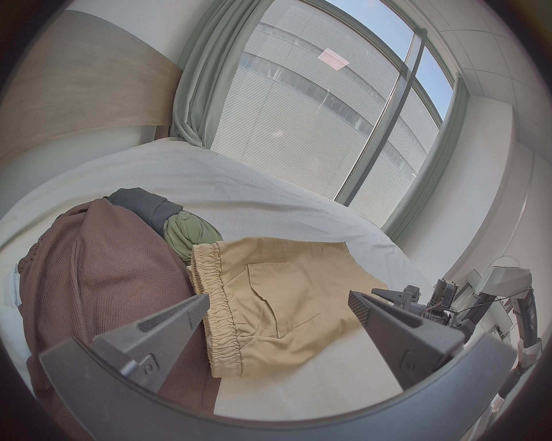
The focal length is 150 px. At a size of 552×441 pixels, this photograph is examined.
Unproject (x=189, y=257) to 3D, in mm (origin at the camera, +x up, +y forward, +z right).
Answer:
(-60, 215, -139)

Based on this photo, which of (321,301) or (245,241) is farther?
(321,301)

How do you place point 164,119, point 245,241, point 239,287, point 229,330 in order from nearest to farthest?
point 229,330
point 239,287
point 245,241
point 164,119

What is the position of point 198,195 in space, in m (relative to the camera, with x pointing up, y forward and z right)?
(0.072, 0.393, -0.222)

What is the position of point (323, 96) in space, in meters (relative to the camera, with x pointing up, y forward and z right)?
(1.008, 0.953, 0.385)

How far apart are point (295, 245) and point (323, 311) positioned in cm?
14.9

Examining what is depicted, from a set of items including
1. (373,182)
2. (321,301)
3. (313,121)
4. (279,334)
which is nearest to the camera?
(279,334)

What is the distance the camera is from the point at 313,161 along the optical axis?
1.238m

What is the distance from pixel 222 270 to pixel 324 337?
0.601ft

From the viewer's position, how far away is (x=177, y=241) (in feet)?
0.702

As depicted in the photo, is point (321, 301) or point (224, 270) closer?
point (224, 270)

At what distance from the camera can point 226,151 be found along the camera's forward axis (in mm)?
1086

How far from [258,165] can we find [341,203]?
875 mm

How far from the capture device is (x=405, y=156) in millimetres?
1180

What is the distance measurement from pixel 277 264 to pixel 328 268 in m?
0.178

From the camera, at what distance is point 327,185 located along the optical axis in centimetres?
137.7

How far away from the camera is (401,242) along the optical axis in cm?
159.3

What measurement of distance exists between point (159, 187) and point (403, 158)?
6.376 feet

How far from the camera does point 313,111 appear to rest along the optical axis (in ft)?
3.329

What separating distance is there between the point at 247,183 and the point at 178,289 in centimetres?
57.2

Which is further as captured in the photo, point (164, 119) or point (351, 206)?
point (351, 206)

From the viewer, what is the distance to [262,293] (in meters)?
0.199

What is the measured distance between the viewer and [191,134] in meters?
0.823
